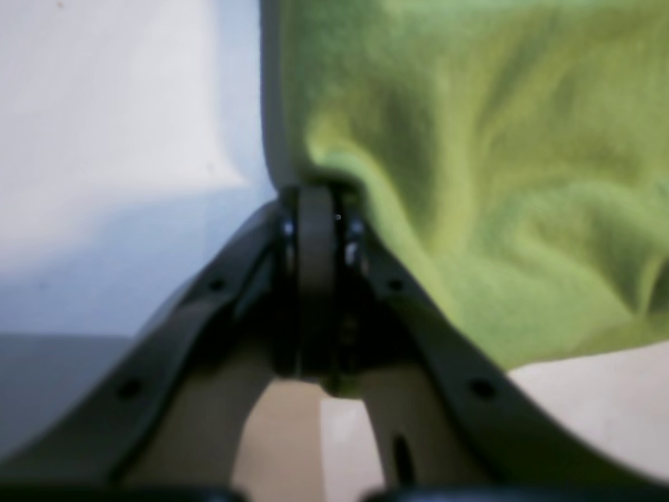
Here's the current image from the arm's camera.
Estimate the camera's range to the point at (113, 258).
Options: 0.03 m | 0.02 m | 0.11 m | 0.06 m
0.11 m
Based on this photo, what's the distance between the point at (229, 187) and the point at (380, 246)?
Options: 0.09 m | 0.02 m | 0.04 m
0.04 m
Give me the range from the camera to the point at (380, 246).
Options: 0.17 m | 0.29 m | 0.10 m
0.10 m
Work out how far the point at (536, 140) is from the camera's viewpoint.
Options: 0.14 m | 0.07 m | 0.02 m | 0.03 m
0.14 m
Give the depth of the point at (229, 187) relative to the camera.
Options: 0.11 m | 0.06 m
0.11 m
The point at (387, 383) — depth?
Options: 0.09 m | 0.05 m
0.09 m
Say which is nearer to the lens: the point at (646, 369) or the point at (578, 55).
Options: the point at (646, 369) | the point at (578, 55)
the point at (578, 55)
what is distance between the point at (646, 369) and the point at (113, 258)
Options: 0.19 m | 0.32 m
0.19 m
